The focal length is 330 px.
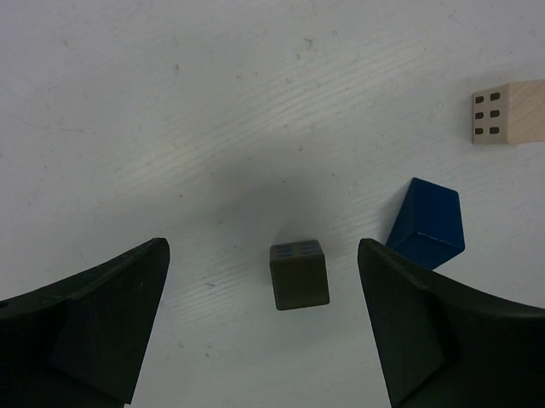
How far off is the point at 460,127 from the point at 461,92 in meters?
0.020

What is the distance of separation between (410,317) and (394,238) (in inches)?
4.55

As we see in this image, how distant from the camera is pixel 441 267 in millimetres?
207

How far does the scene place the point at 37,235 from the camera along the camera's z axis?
0.202 meters

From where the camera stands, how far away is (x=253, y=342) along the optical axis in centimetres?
21.6

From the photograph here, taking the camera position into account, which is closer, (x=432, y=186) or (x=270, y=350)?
(x=432, y=186)

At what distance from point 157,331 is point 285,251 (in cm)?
10.3

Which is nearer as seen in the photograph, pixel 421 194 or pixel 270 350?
pixel 421 194

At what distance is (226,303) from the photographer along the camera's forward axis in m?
0.211

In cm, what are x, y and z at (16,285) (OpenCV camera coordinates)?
(-16.5, 5.0, 20.8)

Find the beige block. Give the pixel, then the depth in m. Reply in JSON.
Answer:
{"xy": [512, 112], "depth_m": 0.163}

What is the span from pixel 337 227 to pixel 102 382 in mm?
142

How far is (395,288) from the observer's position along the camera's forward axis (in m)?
0.096

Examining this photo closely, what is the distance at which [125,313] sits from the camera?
11.6 centimetres

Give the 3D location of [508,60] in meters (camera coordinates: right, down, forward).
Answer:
(0.130, -0.083, 0.185)

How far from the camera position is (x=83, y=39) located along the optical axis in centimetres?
18.2

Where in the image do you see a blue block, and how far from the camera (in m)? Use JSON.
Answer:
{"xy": [427, 222], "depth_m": 0.179}

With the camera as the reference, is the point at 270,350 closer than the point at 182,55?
No

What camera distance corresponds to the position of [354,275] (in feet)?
0.683
